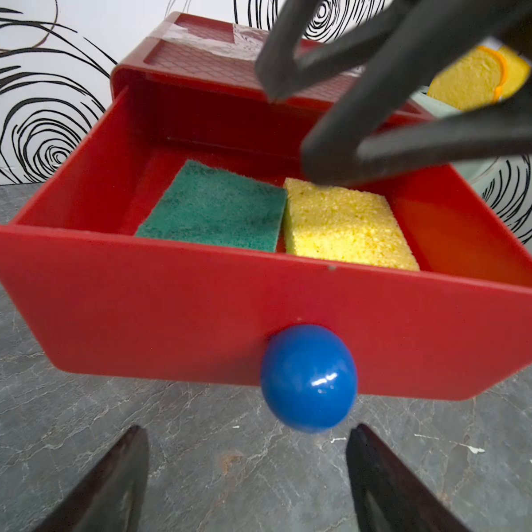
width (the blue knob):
0.029 m
